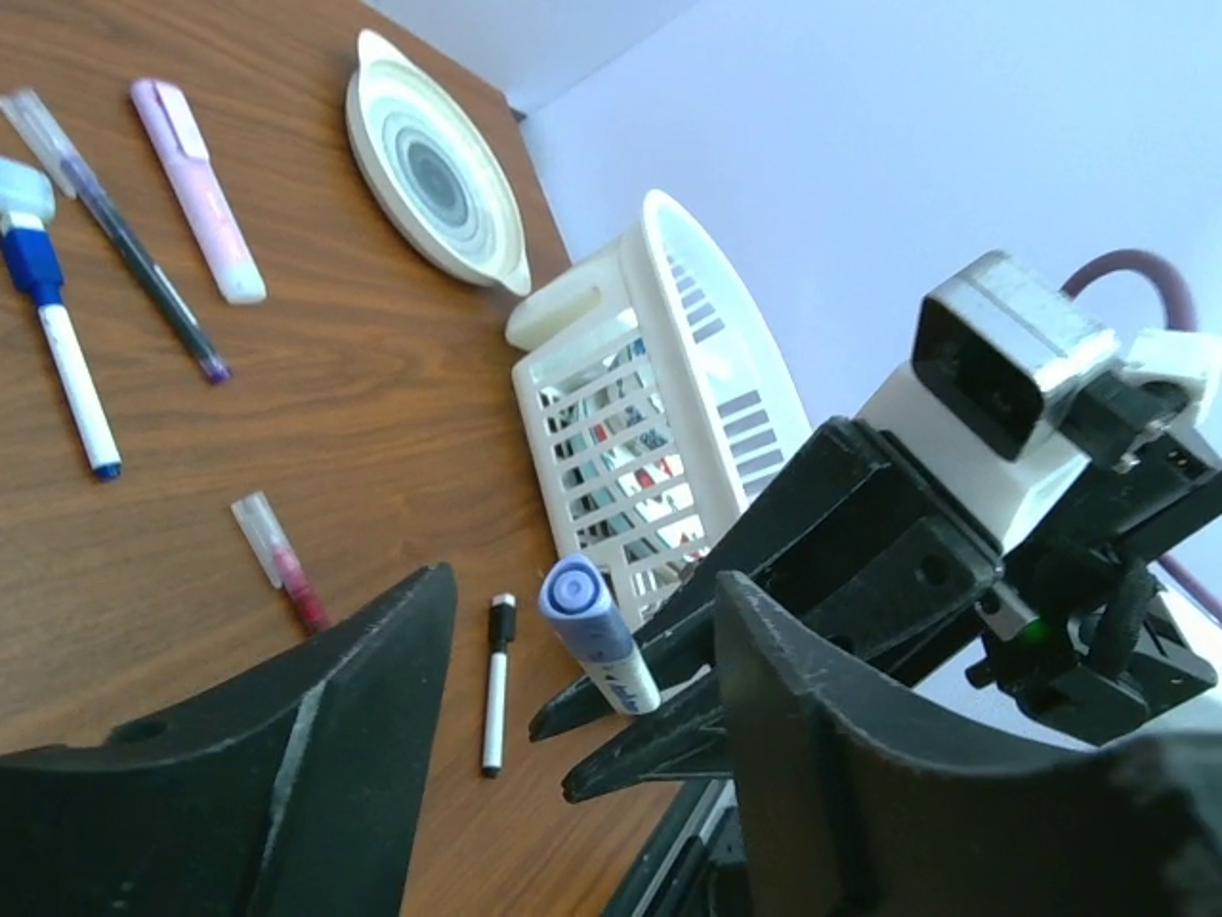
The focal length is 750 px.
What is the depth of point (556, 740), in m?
0.48
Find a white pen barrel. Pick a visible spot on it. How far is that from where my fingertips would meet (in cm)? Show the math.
Where the fingertips would meet: pixel (582, 588), depth ≈ 14.8 cm
White pen barrel: pixel (58, 325), depth ≈ 29.0 cm
Ahead = object depth − fingertip depth = 29.0 − 14.8 = 14.2 cm
Right of the fingertips ≈ -21.5 cm
Down from the fingertips ≈ -7.9 cm
Straight-line distance = √(ahead² + right² + down²) = √(14.2² + (-21.5)² + (-7.9)²) = 26.9 cm
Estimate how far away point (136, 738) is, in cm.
7.1
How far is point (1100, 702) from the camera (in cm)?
28.4
